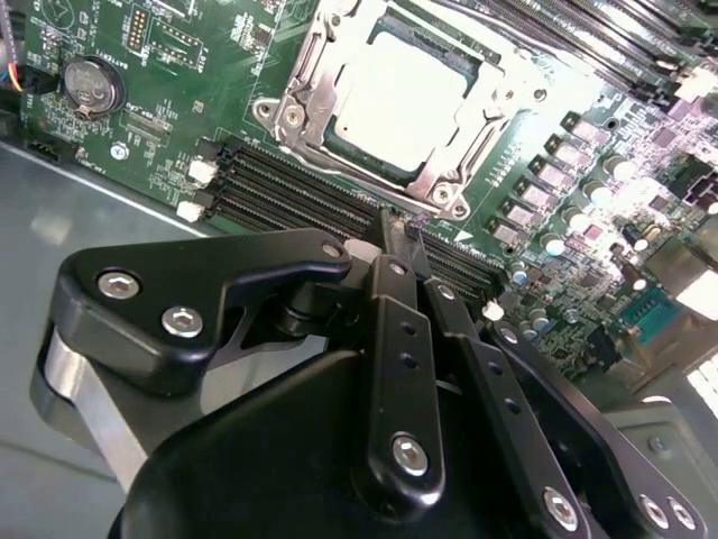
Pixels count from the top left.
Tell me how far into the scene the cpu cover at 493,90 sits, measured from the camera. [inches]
6.5 inches
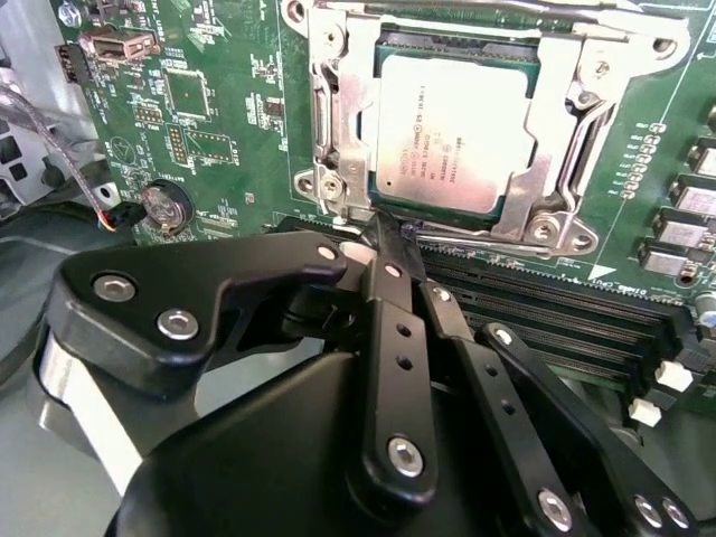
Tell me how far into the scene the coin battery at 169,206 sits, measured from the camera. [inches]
7.3 inches
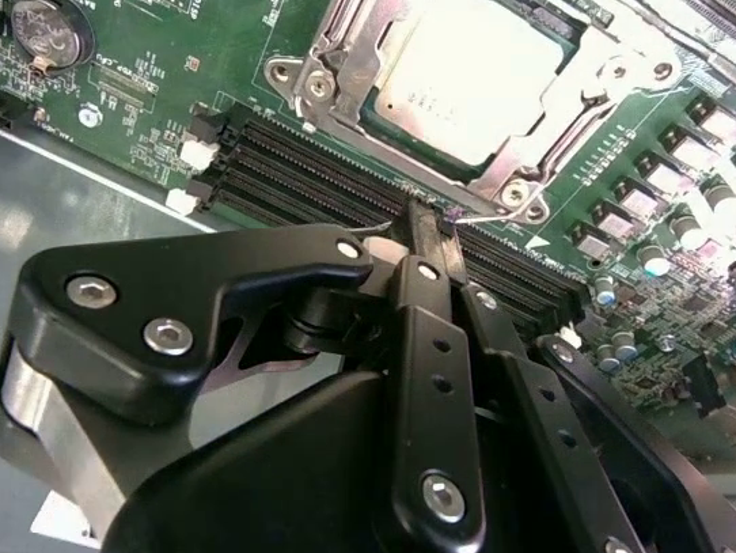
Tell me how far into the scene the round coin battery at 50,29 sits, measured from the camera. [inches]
6.2 inches
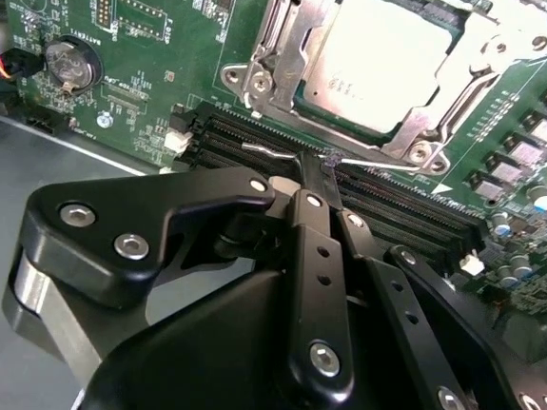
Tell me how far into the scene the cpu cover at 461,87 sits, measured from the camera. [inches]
5.1 inches
